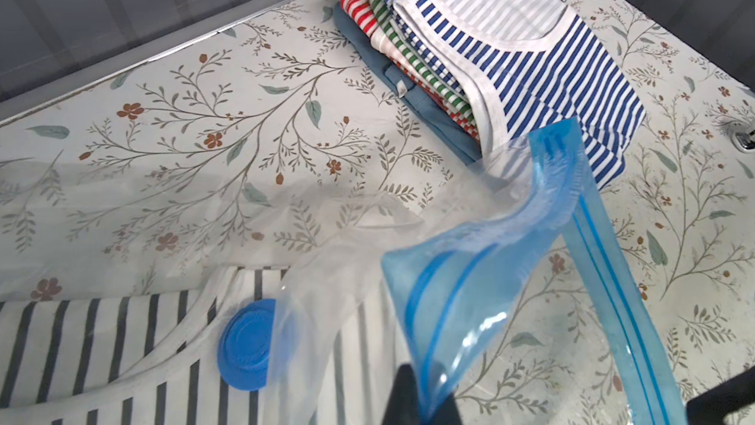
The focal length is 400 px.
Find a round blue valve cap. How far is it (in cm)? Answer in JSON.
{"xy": [248, 344], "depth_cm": 25.8}
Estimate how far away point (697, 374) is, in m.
0.322
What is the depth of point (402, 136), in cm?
39.0
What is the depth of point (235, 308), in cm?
27.8
